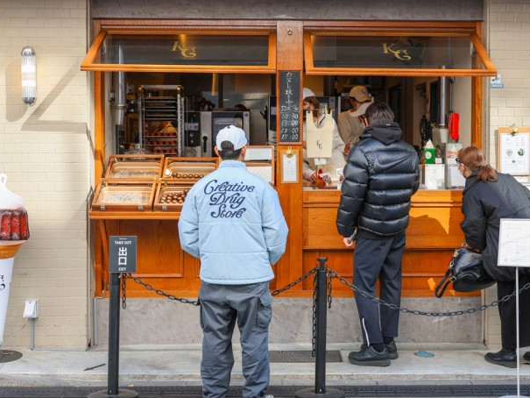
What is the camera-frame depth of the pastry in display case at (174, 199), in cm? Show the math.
Opposite edges: (154, 208), (191, 186)
Actual size parallel to the image plane ~ 42.3 cm
Apparent size = sqrt((191 - 154)**2 + (208 - 186)**2) = 43 px
Focal length ~ 750 px
Depth = focal length * actual size / apparent size = 750 * 42.3 / 43 = 737.8 cm
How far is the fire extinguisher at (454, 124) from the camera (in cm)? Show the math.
Opposite edges: (454, 111), (453, 141)
Actual size parallel to the image plane ~ 32.4 cm
Apparent size = sqrt((454 - 453)**2 + (141 - 111)**2) = 30 px
Depth = focal length * actual size / apparent size = 750 * 32.4 / 30 = 810.0 cm
